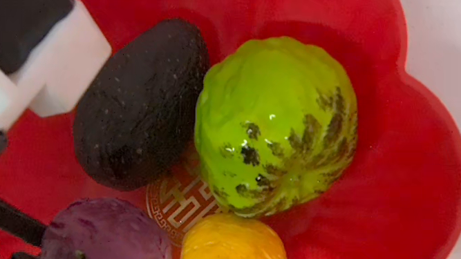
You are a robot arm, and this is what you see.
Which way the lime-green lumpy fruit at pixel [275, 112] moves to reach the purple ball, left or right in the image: left.
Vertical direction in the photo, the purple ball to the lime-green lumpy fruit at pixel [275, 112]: up.
